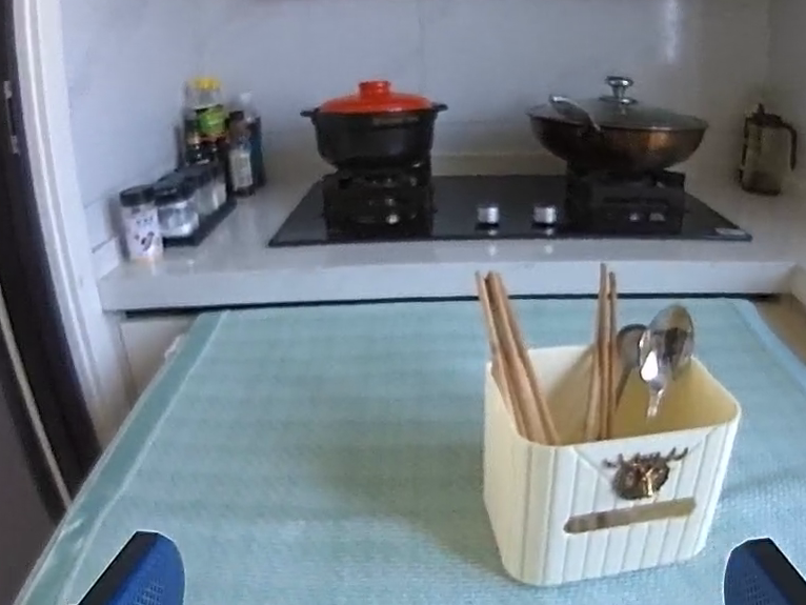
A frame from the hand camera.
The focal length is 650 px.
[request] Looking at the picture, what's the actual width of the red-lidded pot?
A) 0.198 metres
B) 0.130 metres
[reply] A)
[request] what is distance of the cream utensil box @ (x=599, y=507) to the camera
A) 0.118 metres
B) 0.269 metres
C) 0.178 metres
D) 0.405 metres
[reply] D)
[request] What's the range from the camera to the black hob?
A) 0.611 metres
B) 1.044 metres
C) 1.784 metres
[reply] B)
